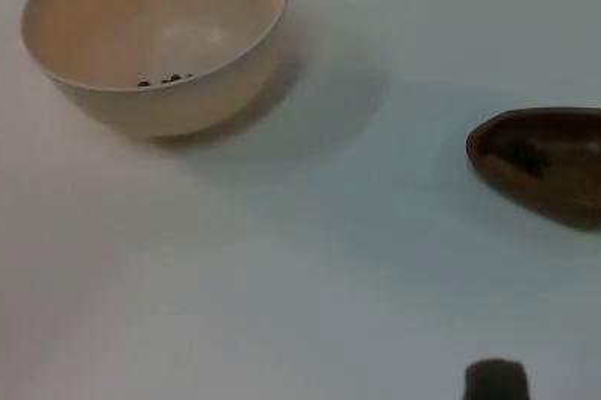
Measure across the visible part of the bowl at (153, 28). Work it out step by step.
Actual size ≈ 13.7 cm
Opposite edges: (21, 31), (277, 31)
Size in pixels = 277 − 21 = 256 px
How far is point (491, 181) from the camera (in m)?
0.507
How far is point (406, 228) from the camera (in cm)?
49.4
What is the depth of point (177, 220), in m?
0.499
